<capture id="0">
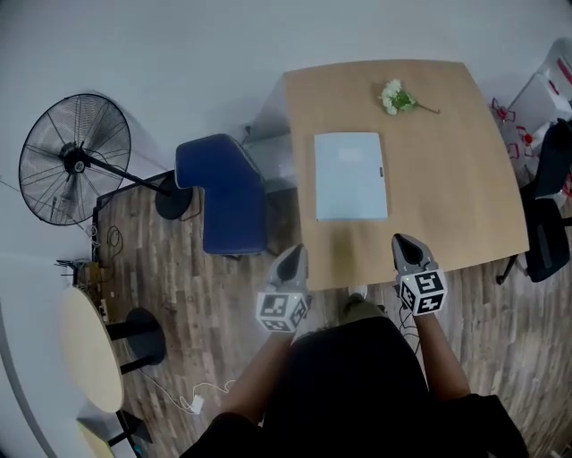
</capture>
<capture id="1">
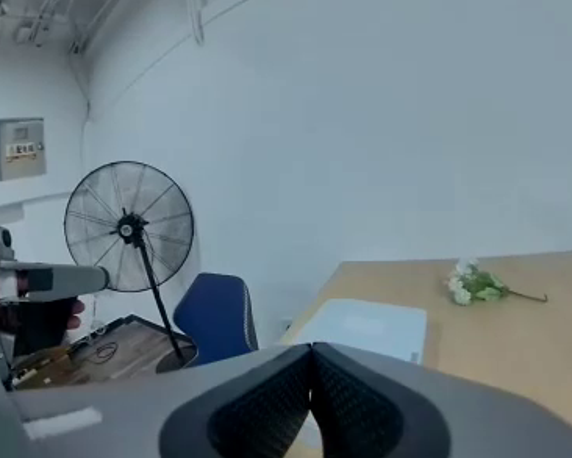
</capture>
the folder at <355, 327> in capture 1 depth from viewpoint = 49.5 centimetres
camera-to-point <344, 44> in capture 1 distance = 91.1 centimetres
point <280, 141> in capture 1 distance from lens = 116.3 centimetres
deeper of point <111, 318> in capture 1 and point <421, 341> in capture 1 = point <111, 318> in capture 1
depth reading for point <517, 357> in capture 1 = 33.3 centimetres
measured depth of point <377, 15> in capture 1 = 80.7 centimetres
